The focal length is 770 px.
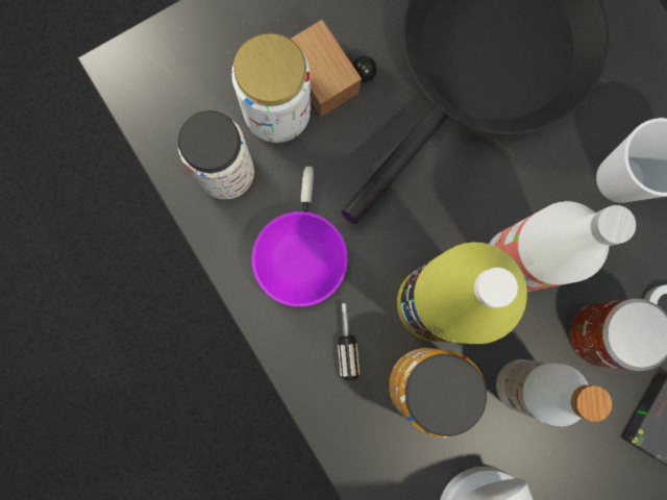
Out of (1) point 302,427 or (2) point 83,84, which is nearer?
(1) point 302,427

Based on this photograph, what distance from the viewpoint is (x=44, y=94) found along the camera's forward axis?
1804mm

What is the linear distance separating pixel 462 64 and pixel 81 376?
120.0 cm

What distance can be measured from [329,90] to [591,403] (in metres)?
0.437

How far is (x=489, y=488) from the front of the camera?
2.628 ft

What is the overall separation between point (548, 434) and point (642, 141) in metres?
0.350

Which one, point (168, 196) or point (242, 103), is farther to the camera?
point (168, 196)

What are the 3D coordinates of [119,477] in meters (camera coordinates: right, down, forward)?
(-0.477, 0.507, 1.714)

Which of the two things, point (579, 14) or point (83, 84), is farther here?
point (83, 84)

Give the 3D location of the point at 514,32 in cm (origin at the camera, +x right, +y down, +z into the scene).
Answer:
(21.9, -26.3, 93.0)

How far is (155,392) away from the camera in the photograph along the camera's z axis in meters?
1.736

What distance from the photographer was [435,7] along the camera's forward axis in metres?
0.931

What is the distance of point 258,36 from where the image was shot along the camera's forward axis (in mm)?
768

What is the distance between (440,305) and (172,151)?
0.415m

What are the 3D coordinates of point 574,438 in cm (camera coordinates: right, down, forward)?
(27.7, 21.6, 88.3)

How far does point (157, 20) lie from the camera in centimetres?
92.5

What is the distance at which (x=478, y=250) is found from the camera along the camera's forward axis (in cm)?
65.2

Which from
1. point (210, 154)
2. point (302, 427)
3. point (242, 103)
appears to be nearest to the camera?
point (210, 154)

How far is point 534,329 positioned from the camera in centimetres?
89.6

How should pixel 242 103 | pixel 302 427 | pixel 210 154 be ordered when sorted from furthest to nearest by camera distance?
1. pixel 302 427
2. pixel 242 103
3. pixel 210 154

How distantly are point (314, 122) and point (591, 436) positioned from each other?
48.7 centimetres

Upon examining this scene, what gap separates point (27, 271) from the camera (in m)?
1.759

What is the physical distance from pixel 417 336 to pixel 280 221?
0.678ft
